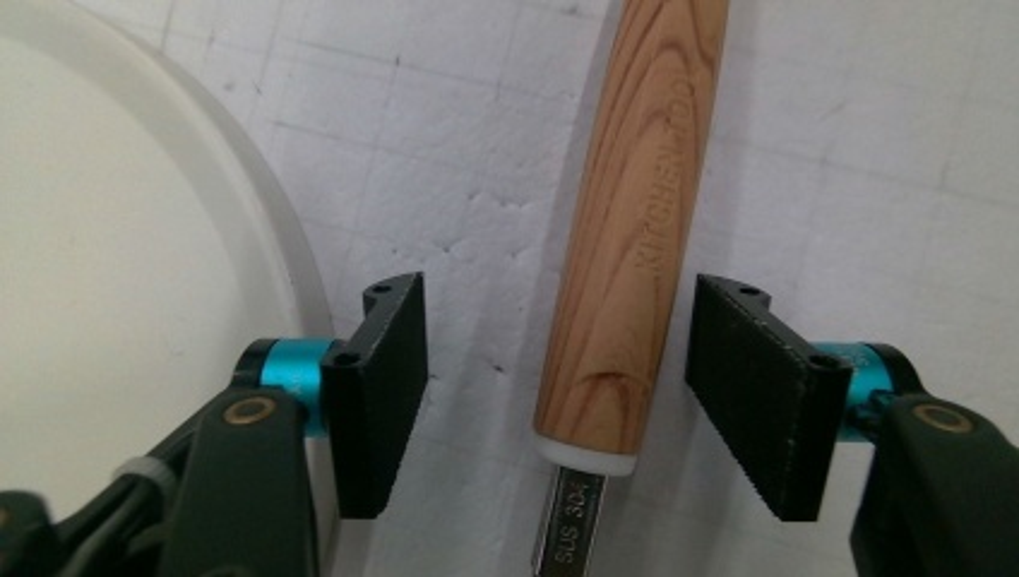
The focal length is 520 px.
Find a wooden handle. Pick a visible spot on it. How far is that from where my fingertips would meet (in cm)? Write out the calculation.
Where the fingertips would meet: at (554, 323), depth ≈ 11.4 cm
Wooden handle: at (650, 138), depth ≈ 9.1 cm
Ahead = object depth - fingertip depth = 9.1 - 11.4 = -2.3 cm
Right of the fingertips ≈ 1.5 cm
Down from the fingertips ≈ -3.4 cm
Total distance = √(ahead² + right² + down²) = √((-2.3)² + 1.5² + (-3.4)²) = 4.4 cm
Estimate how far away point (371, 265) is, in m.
0.12
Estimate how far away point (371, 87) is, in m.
0.12
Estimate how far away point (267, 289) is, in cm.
10.5
